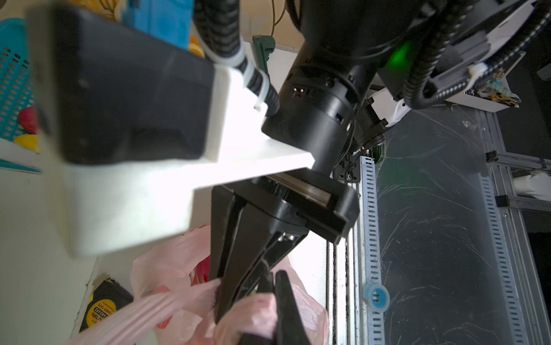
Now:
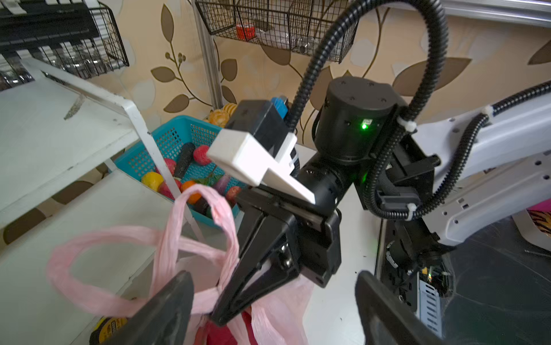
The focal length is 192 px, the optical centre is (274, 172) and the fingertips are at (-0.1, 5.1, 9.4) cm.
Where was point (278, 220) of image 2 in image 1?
[263, 214]
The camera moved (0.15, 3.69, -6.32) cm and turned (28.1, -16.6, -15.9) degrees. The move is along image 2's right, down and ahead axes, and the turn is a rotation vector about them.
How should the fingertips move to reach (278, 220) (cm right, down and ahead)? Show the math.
In image 1: (263, 214)
Lens distortion: small
Corrected for the turn = (263, 214) rotated by (-28.1, 16.6, 15.9) degrees = (294, 339)
Shift in y = 339 − 220 = 119 px
Pixels from centre = 339 − 172 = 167 px
Depth = (focal length × move down − pixels from centre × move ahead) ÷ shift = (192 × 3.69 − 167 × (-6.32)) ÷ 119 = (708.48 − (-1055.44)) ÷ 119 = 1763.92 ÷ 119 = 14.8 cm
Right of the camera ≈ 0.3 cm
Down from the camera ≈ 3.5 cm
From the fingertips = (right, down, depth) − fingertips = (0.3, 3.5, 14.8) − (-0.1, 5.1, 9.4) = (0.4, -1.6, 5.4) cm
Would the fingertips close on that exact spot? no
